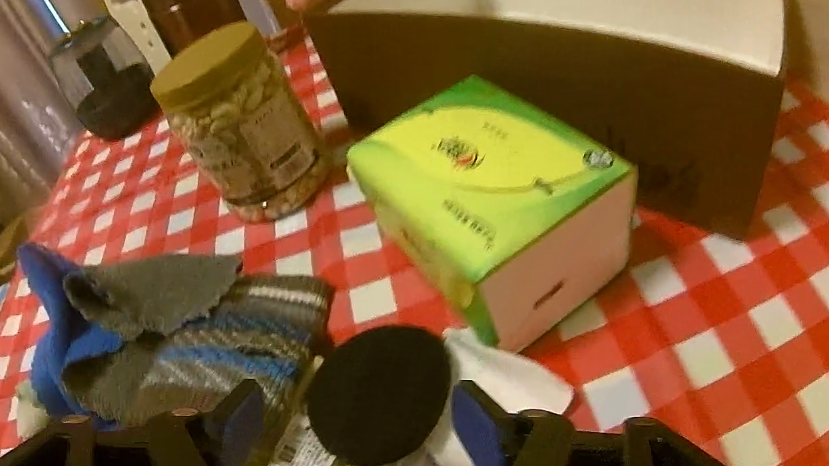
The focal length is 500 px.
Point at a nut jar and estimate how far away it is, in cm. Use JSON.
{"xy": [224, 94], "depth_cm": 32.1}
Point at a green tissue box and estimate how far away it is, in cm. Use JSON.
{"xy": [512, 211], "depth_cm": 20.4}
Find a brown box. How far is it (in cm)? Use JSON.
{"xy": [693, 97], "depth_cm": 19.7}
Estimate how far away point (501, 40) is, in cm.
25.7
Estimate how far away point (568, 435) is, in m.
0.084
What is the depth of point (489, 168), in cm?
22.5
